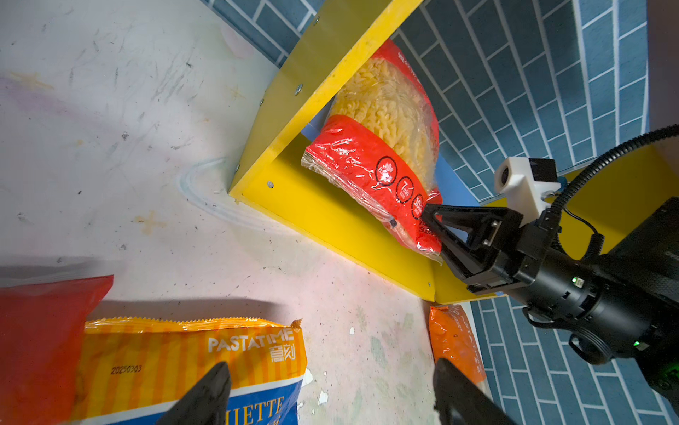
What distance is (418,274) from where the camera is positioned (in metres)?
0.53

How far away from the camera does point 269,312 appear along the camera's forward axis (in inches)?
11.07

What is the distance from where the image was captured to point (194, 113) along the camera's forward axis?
0.958ft

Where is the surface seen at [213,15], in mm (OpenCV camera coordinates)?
(-177, -305, 361)

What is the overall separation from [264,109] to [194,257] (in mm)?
206

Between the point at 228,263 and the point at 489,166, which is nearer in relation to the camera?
the point at 228,263

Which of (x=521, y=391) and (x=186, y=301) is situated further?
(x=521, y=391)

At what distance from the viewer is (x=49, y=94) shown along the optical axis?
0.21m

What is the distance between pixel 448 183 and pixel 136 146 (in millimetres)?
449

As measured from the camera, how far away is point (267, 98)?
0.34m

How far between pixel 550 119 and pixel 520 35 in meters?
0.24

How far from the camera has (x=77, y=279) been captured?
0.18 m

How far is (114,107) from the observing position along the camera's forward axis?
236mm

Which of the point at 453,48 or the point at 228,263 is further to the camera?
the point at 453,48

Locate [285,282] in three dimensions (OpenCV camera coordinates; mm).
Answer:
(-58, 62, 308)

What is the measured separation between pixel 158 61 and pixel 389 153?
0.29m

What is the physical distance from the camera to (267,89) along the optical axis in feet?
1.26
